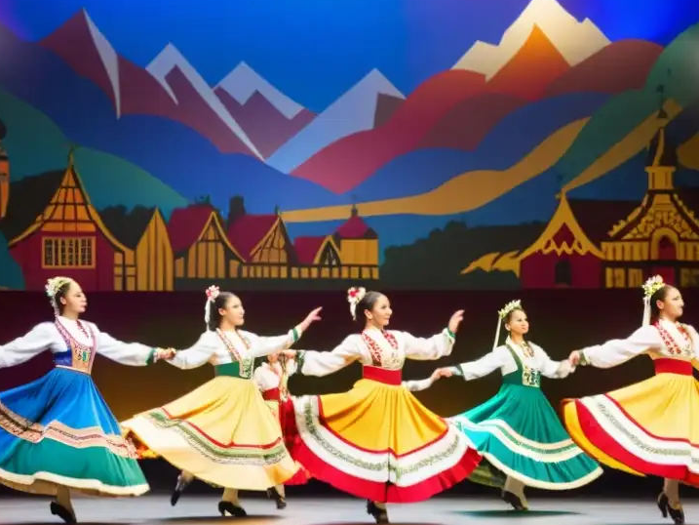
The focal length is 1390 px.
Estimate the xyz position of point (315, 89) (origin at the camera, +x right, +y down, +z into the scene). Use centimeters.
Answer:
(-22, -114, 920)

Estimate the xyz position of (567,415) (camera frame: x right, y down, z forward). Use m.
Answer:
(1.12, 0.78, 7.14)

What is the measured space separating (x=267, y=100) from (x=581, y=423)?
10.8 feet

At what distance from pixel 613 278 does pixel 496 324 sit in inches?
33.5

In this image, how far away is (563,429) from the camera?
8033 mm

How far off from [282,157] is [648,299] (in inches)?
108

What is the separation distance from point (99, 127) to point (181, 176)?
0.61 m

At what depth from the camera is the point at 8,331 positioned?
9.31 m

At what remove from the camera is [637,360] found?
32.3 ft

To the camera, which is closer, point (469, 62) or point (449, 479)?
point (449, 479)

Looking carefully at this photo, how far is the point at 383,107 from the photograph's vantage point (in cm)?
921

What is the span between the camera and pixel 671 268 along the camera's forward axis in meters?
9.22

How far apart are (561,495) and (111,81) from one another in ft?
13.2

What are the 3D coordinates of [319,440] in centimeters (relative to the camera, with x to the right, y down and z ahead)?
(-15, 89, 701)

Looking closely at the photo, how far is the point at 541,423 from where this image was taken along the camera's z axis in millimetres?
7989

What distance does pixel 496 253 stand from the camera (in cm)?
915

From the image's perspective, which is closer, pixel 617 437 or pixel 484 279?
pixel 617 437

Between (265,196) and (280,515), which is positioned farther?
(265,196)

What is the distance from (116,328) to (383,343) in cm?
268

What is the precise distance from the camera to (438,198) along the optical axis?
30.1ft

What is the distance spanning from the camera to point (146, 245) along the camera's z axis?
356 inches
